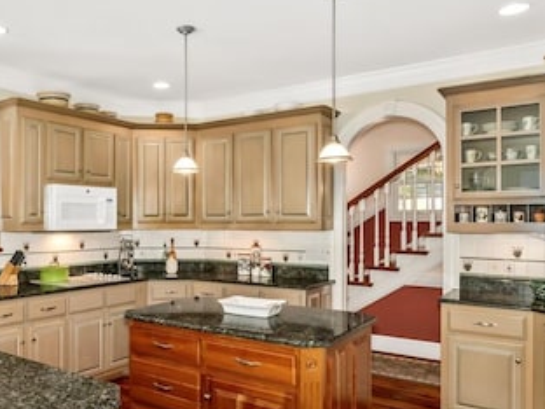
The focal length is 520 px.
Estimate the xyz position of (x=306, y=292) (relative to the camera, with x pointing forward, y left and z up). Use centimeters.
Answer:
(458, -26, -77)

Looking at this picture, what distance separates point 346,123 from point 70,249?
2920 mm

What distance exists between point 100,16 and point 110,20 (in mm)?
86

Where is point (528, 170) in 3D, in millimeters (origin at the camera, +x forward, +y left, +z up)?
(4210, -1786, 234)

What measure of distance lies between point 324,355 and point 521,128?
2590 millimetres

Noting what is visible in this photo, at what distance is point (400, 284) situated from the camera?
5991 mm

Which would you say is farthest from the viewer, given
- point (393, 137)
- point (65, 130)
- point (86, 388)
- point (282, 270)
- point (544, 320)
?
point (393, 137)

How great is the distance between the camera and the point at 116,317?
4.50m

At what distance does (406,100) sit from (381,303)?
243cm

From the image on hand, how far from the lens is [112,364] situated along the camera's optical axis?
445cm

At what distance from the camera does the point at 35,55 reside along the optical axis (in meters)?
3.90

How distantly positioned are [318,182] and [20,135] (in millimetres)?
2642

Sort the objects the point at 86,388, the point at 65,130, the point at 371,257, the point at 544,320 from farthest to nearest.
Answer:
the point at 371,257 → the point at 65,130 → the point at 544,320 → the point at 86,388

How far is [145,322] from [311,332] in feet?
3.07

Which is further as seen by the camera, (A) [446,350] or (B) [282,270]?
(B) [282,270]

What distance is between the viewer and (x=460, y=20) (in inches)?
149

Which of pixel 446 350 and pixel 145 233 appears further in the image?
pixel 145 233

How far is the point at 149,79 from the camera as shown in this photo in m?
4.81

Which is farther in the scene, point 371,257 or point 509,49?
point 371,257

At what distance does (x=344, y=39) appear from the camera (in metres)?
4.02

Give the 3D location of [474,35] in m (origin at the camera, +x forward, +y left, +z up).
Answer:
(4.14, -1.39, 1.20)

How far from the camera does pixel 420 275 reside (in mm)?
5945

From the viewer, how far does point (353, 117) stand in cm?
508
